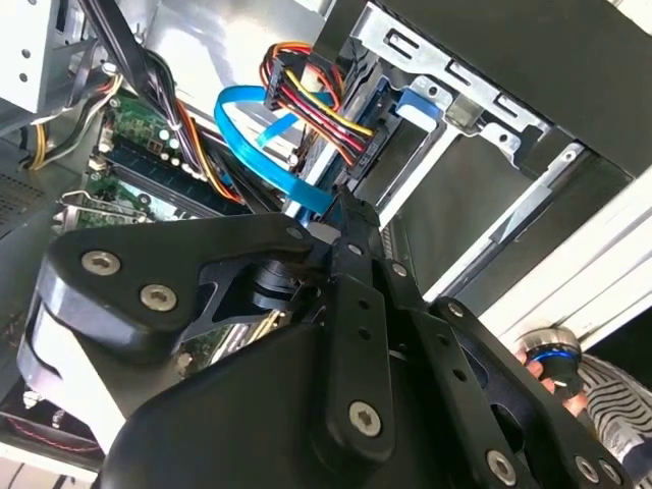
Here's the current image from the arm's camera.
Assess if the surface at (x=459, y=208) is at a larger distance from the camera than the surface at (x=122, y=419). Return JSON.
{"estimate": true}
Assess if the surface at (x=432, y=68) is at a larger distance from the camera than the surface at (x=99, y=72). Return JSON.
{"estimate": false}
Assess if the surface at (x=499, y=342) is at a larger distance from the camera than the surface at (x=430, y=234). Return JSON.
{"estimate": false}
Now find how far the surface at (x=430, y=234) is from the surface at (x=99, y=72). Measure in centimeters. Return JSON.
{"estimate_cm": 25.0}
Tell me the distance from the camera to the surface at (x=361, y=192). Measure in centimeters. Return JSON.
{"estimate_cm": 18.8}
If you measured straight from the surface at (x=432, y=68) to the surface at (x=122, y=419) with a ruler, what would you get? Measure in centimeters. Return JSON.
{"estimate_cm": 13.8}
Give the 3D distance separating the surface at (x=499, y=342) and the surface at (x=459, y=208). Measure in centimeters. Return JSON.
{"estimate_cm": 15.4}
